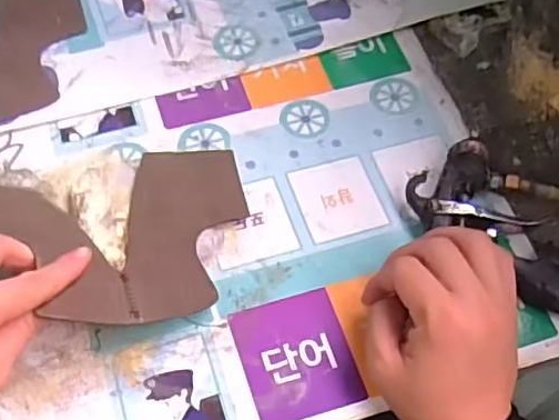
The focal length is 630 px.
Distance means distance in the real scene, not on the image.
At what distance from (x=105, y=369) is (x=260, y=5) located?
353 mm

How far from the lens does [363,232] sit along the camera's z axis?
46.6 cm

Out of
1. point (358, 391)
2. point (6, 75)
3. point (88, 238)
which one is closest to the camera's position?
point (358, 391)

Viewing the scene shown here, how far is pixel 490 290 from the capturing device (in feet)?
1.22

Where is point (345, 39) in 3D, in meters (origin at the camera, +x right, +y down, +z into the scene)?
(0.059, -0.142, 0.576)

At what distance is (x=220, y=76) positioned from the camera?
0.55 m

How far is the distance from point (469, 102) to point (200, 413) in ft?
1.08

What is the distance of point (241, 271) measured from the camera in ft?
1.46

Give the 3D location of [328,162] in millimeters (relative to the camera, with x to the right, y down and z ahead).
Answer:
(40, -34, 504)

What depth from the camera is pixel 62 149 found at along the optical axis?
1.681 ft

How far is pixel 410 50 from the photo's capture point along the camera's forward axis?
1.867 feet

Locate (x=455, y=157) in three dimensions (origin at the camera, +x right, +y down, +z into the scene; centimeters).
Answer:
(13.2, -3.7, 47.6)

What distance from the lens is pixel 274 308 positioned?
1.410ft

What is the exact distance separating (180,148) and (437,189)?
0.20m

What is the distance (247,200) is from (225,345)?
4.60 inches

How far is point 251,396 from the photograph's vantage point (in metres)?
0.39

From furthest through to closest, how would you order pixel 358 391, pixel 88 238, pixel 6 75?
pixel 6 75
pixel 88 238
pixel 358 391

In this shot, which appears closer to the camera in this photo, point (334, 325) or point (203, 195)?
point (334, 325)

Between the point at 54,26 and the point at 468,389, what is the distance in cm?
45.7

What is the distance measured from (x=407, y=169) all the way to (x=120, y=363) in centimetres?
25.8

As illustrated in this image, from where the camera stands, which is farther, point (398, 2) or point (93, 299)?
point (398, 2)

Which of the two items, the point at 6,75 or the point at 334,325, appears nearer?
the point at 334,325

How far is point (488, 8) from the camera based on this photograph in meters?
0.58
